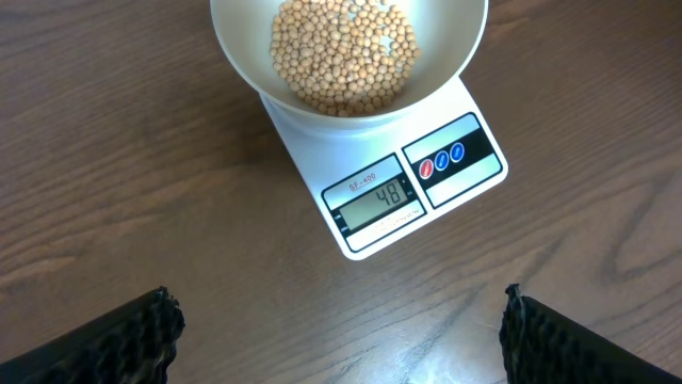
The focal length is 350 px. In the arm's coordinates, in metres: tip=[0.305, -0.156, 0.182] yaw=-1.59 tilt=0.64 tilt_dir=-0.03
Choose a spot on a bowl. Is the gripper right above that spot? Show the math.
Bowl: pixel (445, 20)
Where the gripper would land: (340, 277)
Error right in the image ≈ 0.072 m
Error up in the image ≈ 0.177 m
Image right, in the arm's axes = (cos(yaw), sin(yaw)) = (cos(-1.59), sin(-1.59)) = (-0.019, -1.000)
Image up, in the arm's axes = (-sin(yaw), cos(yaw)) = (1.000, -0.019)
Move = error right * image right + error up * image up = 0.072 * (-0.019, -1.000) + 0.177 * (1.000, -0.019) = (0.176, -0.075) m
Goal = tip + move = (0.305, -0.156) + (0.176, -0.075) = (0.481, -0.231) m
Distance to move = sqrt(0.176^2 + (-0.075)^2) = 0.191 m
Lined up (within 0.02 m)? 0.191 >= 0.02, so no
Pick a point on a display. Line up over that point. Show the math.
Display: pixel (387, 196)
Where the gripper would land: (340, 277)
Error right in the image ≈ 0.036 m
Error up in the image ≈ 0.063 m
Image right, in the arm's axes = (cos(yaw), sin(yaw)) = (cos(-1.59), sin(-1.59)) = (-0.019, -1.000)
Image up, in the arm's axes = (-sin(yaw), cos(yaw)) = (1.000, -0.019)
Move = error right * image right + error up * image up = 0.036 * (-0.019, -1.000) + 0.063 * (1.000, -0.019) = (0.062, -0.037) m
Goal = tip + move = (0.305, -0.156) + (0.062, -0.037) = (0.367, -0.193) m
Distance to move = sqrt(0.062^2 + (-0.037)^2) = 0.072 m
Lined up before moving (within 0.02 m)? 0.072 >= 0.02, so no
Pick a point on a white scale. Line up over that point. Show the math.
White scale: pixel (389, 175)
Where the gripper would land: (340, 277)
Error right in the image ≈ 0.037 m
Error up in the image ≈ 0.079 m
Image right, in the arm's axes = (cos(yaw), sin(yaw)) = (cos(-1.59), sin(-1.59)) = (-0.019, -1.000)
Image up, in the arm's axes = (-sin(yaw), cos(yaw)) = (1.000, -0.019)
Move = error right * image right + error up * image up = 0.037 * (-0.019, -1.000) + 0.079 * (1.000, -0.019) = (0.078, -0.039) m
Goal = tip + move = (0.305, -0.156) + (0.078, -0.039) = (0.383, -0.195) m
Distance to move = sqrt(0.078^2 + (-0.039)^2) = 0.087 m
Lined up before moving (within 0.02 m)? 0.087 >= 0.02, so no
